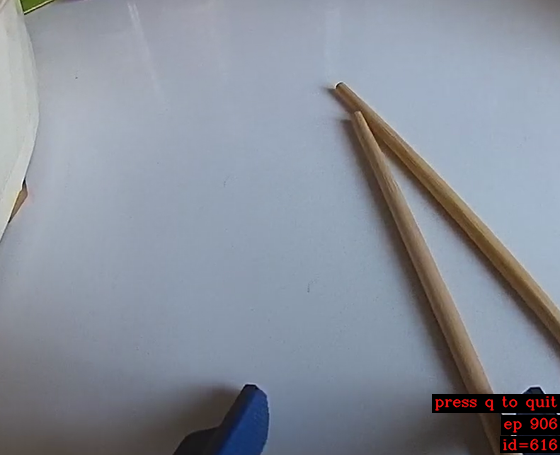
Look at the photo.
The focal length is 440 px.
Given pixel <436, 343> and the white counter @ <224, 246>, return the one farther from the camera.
The white counter @ <224, 246>

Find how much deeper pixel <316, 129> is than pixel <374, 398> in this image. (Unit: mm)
59 millimetres

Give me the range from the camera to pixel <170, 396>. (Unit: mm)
129 millimetres

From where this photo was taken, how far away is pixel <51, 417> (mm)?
130 millimetres

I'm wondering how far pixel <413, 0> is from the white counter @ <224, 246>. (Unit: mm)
190 millimetres

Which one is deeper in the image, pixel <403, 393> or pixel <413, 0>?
Pixel <413, 0>

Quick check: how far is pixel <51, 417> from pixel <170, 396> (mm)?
50 millimetres

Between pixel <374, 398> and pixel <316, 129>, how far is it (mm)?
109 millimetres

